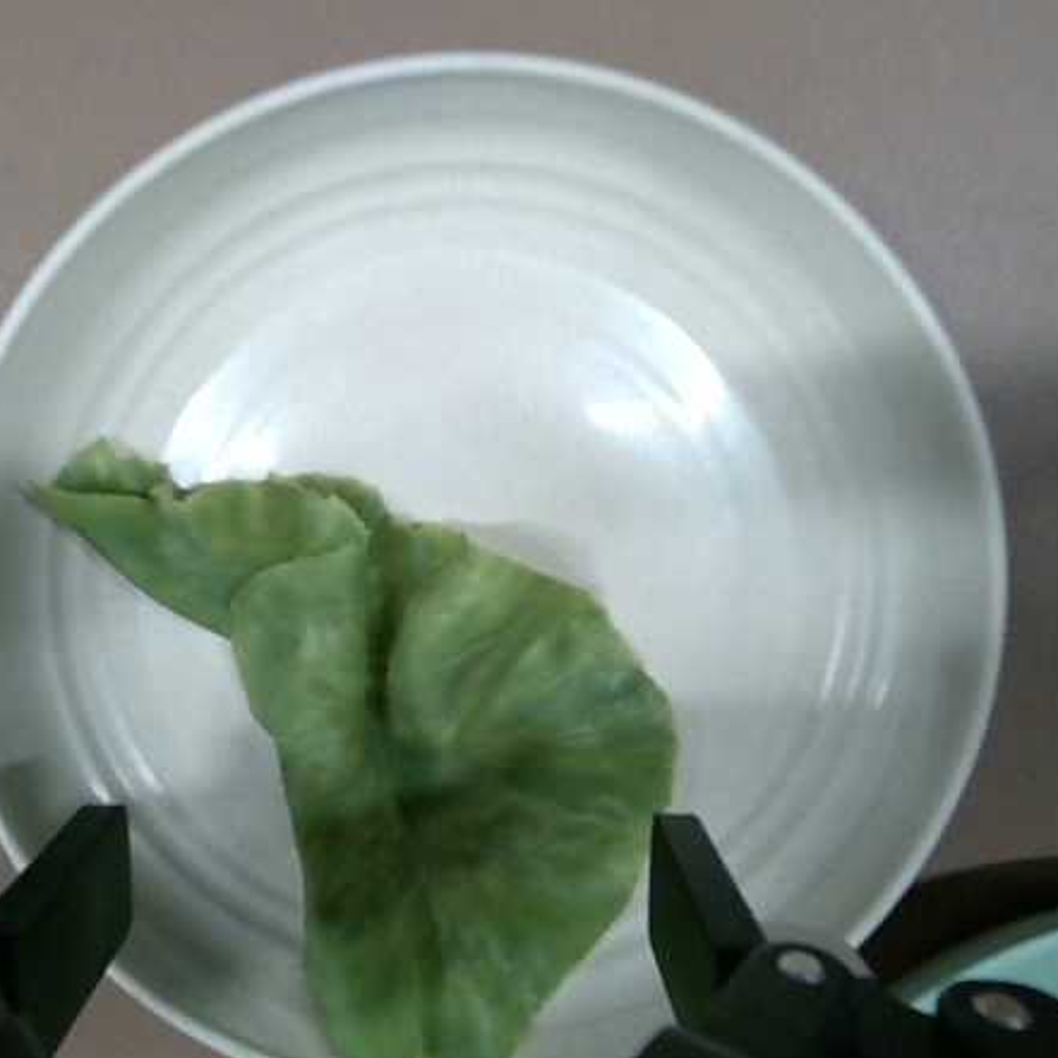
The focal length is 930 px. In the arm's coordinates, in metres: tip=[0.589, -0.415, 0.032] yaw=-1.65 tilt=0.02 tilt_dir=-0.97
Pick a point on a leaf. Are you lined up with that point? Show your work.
Leaf: pixel (442, 764)
Going straight down, the gripper lands at: (393, 834)
Offset right in the picture ≈ 0.010 m
Offset up in the picture ≈ 0.013 m
Picture right, in the arm's axes = (cos(yaw), sin(yaw)) = (cos(-1.65), sin(-1.65)) = (-0.079, -0.997)
Picture up, in the arm's axes = (-sin(yaw), cos(yaw)) = (0.997, -0.079)
Move = offset right * picture right + offset up * picture up = 0.010 * (-0.079, -0.997) + 0.013 * (0.997, -0.079) = (0.012, -0.011) m
New position = tip + move = (0.589, -0.415) + (0.012, -0.011) = (0.601, -0.426) m
Length of the move = sqrt(0.012^2 + (-0.011)^2) = 0.016 m
Lined up (within 0.02 m)? 0.016 < 0.02, so yes
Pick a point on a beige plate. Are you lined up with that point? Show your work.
Beige plate: pixel (754, 406)
Going straight down, the gripper lands at: (393, 834)
Offset right in the picture ≈ 0.074 m
Offset up in the picture ≈ 0.079 m
Picture right, in the arm's axes = (cos(yaw), sin(yaw)) = (cos(-1.65), sin(-1.65)) = (-0.079, -0.997)
Picture up, in the arm's axes = (-sin(yaw), cos(yaw)) = (0.997, -0.079)
Move = offset right * picture right + offset up * picture up = 0.074 * (-0.079, -0.997) + 0.079 * (0.997, -0.079) = (0.073, -0.080) m
New position = tip + move = (0.589, -0.415) + (0.073, -0.080) = (0.662, -0.495) m
Length of the move = sqrt(0.073^2 + (-0.080)^2) = 0.108 m
Lined up (within 0.02 m)? 0.108 >= 0.02, so no
